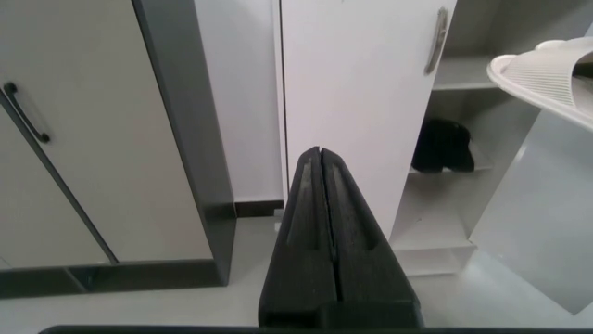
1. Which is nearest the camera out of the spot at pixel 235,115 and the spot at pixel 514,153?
The spot at pixel 514,153.
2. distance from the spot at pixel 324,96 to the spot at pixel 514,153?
438 mm.
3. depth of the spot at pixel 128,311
798 mm.
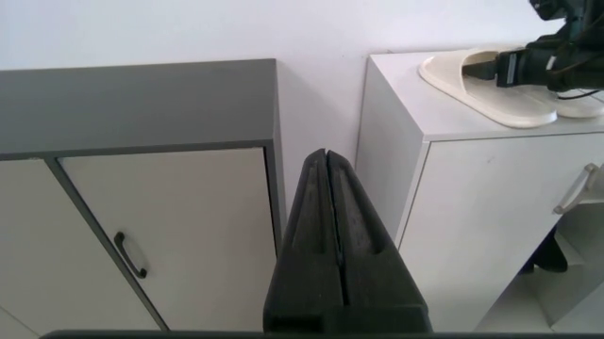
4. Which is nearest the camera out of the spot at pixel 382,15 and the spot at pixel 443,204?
The spot at pixel 443,204.
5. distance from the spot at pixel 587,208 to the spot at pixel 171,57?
924 mm.
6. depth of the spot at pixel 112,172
369 mm.
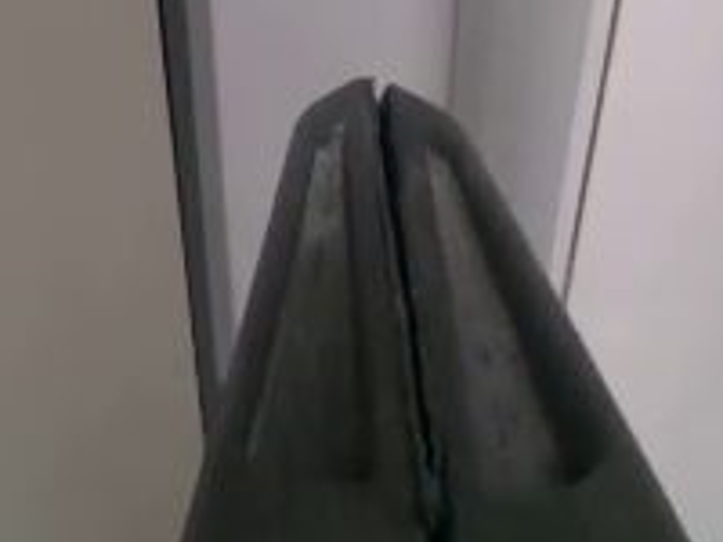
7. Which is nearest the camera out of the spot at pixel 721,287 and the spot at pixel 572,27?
The spot at pixel 572,27.
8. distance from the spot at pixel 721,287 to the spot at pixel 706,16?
179 mm.
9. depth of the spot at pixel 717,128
564 mm.
